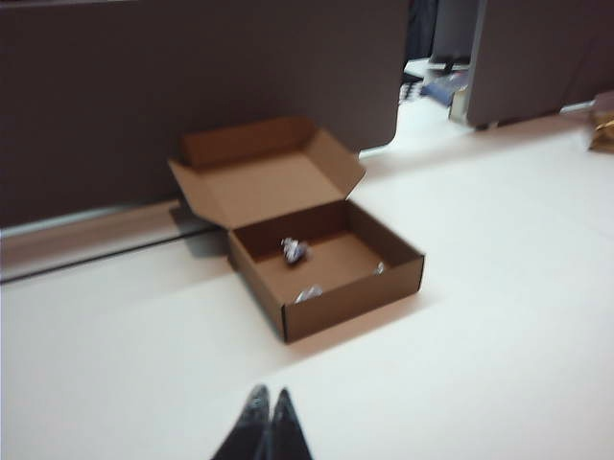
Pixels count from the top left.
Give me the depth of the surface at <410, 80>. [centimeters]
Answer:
149 cm
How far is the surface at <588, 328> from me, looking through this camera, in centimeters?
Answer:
54 cm
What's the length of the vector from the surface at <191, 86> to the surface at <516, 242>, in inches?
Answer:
23 in
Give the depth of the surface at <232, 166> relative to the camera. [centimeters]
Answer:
76 cm
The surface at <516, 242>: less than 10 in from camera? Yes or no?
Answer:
no
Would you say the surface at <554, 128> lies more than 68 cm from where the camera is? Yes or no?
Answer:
yes
